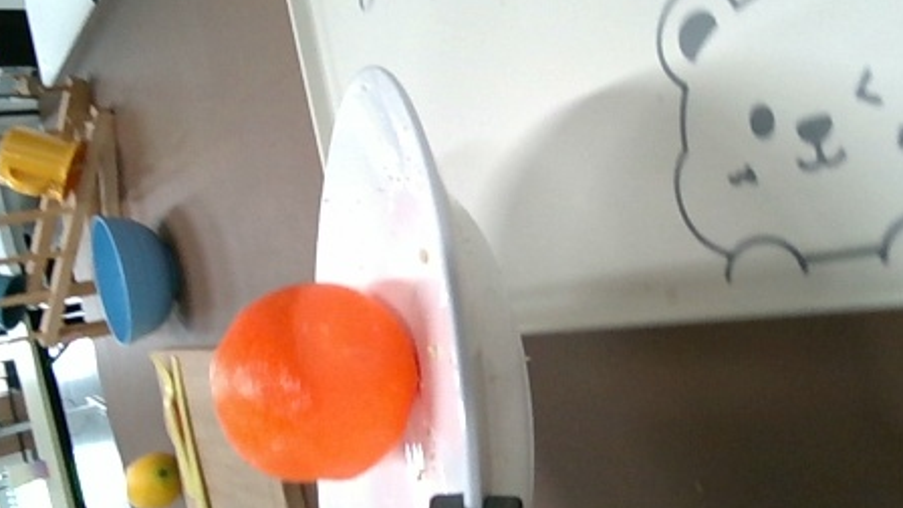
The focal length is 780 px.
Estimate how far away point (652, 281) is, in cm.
29.3
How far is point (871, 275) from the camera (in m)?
0.23
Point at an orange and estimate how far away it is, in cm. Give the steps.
Pixel: (317, 363)
Opposite edges: (212, 383), (418, 383)
Size in the image = 418 - 212 = 206 px
Actual size ≈ 6.1 cm
Depth = focal length * actual size / size in the image = 780 * 6.1 / 206 = 23.1 cm
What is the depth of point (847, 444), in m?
0.24
